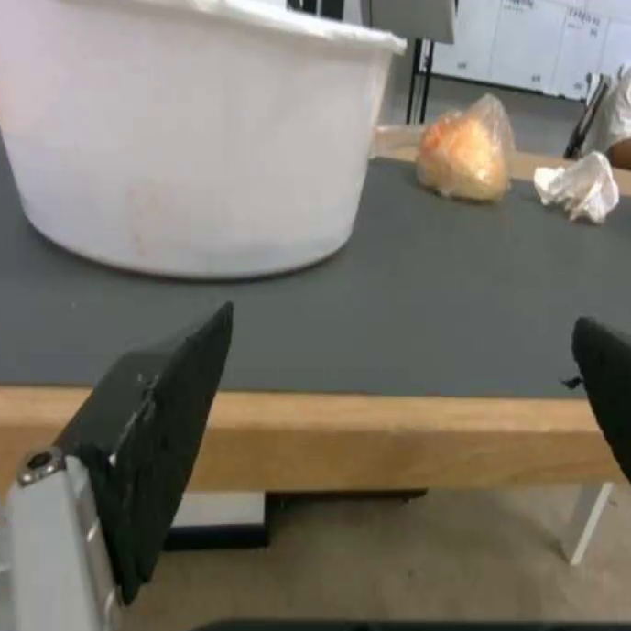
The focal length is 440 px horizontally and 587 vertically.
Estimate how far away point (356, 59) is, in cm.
19.9
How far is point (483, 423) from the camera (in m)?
0.18
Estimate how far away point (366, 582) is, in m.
1.03
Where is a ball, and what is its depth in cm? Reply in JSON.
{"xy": [464, 158], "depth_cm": 41.8}
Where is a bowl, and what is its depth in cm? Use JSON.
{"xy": [179, 129], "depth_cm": 17.9}
